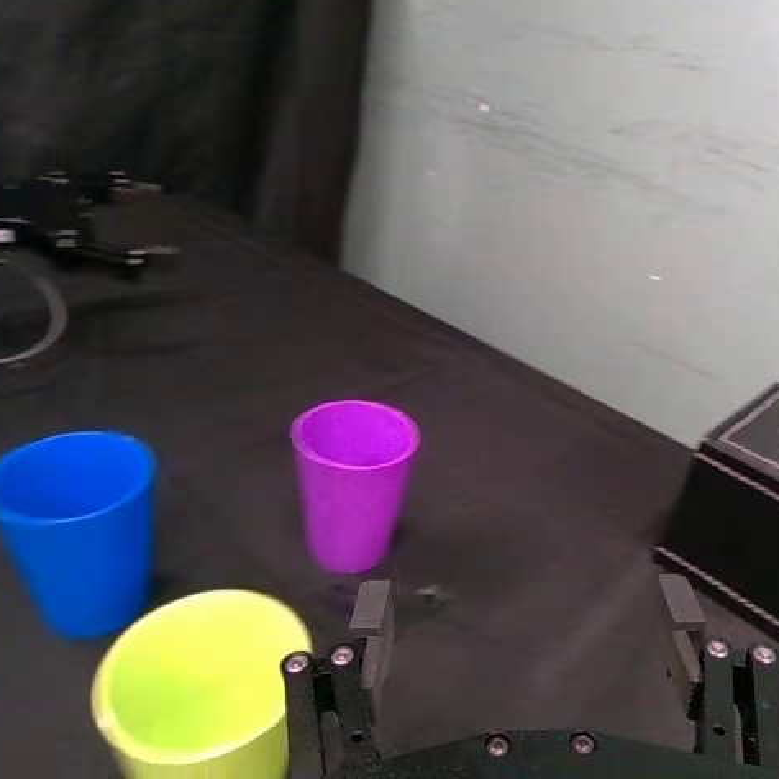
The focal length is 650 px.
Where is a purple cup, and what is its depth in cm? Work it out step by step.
Pixel: (353, 446)
Edge pixels: (355, 400), (355, 571)
Size in pixels = 571 − 400 = 171 px
Physical size ≈ 9.5 cm
Depth = focal length × physical size ÷ size in pixels = 650 × 9.5 ÷ 171 = 36.1 cm
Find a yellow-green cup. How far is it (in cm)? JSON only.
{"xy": [189, 696], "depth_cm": 23.5}
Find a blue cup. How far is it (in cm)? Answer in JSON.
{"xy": [69, 499], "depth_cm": 30.9}
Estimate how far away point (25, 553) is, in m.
0.263
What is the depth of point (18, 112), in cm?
74.9
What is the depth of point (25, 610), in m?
0.308
